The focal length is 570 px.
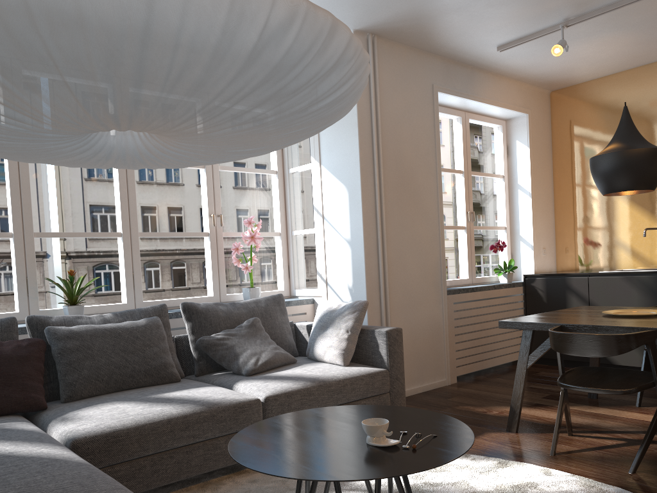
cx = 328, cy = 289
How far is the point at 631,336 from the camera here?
2.71 metres

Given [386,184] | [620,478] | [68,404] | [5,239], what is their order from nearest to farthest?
[620,478] → [68,404] → [386,184] → [5,239]

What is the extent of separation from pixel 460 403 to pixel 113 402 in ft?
8.17

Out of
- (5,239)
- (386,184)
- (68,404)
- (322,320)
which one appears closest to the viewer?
(68,404)

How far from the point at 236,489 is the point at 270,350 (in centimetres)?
105

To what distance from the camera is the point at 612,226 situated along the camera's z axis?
18.4 ft

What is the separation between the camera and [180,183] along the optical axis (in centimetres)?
5212

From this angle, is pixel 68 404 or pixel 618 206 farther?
pixel 618 206

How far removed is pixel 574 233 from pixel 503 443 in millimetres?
3406

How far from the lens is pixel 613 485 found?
2589 mm

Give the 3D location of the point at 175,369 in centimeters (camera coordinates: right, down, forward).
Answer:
(-90, 47, 333)

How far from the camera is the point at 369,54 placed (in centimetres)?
424

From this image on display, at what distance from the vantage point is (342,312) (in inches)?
147

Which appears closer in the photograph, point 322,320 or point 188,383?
point 188,383

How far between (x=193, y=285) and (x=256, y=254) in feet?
21.4

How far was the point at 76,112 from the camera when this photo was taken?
4.32 ft

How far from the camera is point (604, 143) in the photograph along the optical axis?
5618mm

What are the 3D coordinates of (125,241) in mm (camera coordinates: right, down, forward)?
(-1439, -337, 4022)

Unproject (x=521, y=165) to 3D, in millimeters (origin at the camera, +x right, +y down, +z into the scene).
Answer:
(1976, -1258, 5795)

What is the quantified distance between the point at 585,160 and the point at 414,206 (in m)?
2.34

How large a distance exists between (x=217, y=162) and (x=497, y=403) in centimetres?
298

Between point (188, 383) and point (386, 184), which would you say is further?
point (386, 184)

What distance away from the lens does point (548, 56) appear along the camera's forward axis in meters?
4.94
